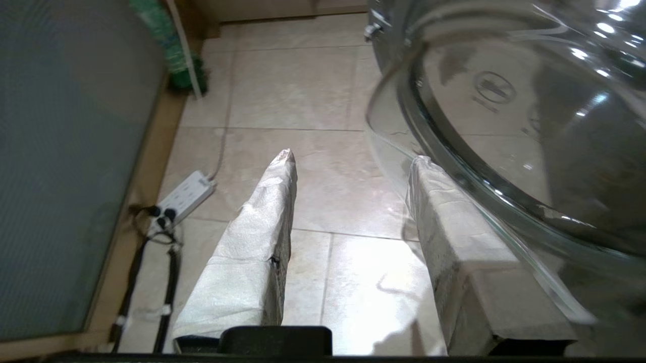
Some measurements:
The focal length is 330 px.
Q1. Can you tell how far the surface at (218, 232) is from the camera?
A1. Roughly 103.3 centimeters

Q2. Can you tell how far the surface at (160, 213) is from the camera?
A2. Roughly 107.9 centimeters

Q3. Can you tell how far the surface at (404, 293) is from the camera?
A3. Roughly 86.0 centimeters

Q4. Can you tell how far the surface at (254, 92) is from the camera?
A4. Roughly 116.1 centimeters

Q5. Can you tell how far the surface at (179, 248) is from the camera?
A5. Roughly 104.8 centimeters

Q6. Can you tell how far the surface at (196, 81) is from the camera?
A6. Roughly 115.5 centimeters

